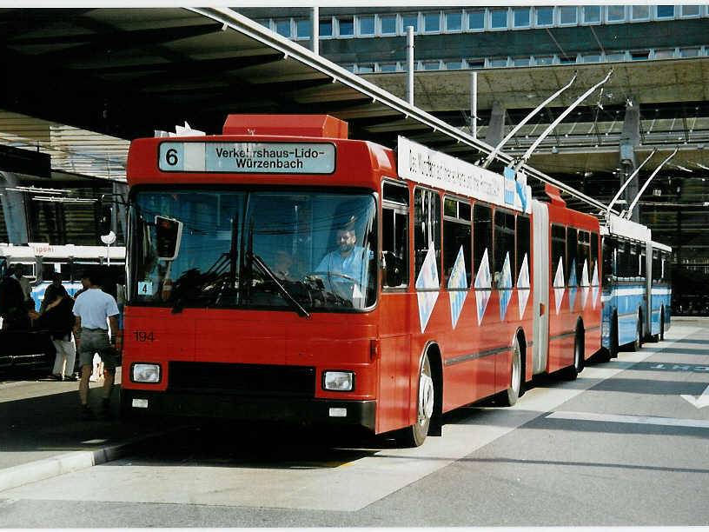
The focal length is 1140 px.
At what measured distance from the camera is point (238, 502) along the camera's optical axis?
25.8ft

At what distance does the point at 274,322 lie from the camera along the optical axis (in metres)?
9.35

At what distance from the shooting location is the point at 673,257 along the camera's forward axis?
2415 inches

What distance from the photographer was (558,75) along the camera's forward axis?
47151mm

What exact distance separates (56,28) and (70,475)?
5.09m

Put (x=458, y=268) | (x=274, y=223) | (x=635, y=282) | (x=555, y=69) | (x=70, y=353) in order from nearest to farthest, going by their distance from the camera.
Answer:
(x=274, y=223) < (x=458, y=268) < (x=70, y=353) < (x=635, y=282) < (x=555, y=69)

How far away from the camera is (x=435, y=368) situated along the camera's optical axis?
37.4 feet

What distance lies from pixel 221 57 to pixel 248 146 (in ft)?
14.9

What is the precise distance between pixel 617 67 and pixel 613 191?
15.0 meters

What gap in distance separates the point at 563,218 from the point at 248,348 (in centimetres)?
1058

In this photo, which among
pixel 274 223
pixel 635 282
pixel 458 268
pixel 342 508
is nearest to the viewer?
pixel 342 508

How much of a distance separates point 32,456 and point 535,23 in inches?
1786

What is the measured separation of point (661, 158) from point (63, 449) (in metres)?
45.4

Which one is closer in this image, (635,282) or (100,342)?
(100,342)

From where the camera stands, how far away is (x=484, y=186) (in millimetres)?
13302

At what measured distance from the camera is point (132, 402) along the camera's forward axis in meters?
9.63

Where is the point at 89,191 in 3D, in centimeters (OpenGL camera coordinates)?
(-1084, 303, -4644)

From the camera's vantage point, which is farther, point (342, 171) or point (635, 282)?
point (635, 282)

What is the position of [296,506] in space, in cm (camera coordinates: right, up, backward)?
(-39, -164, -775)

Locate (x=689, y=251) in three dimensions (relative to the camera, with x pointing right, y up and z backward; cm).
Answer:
(1783, 76, -6065)

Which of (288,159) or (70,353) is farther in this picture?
(70,353)

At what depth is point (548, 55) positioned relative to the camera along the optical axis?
5162 cm

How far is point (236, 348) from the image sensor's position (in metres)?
9.40
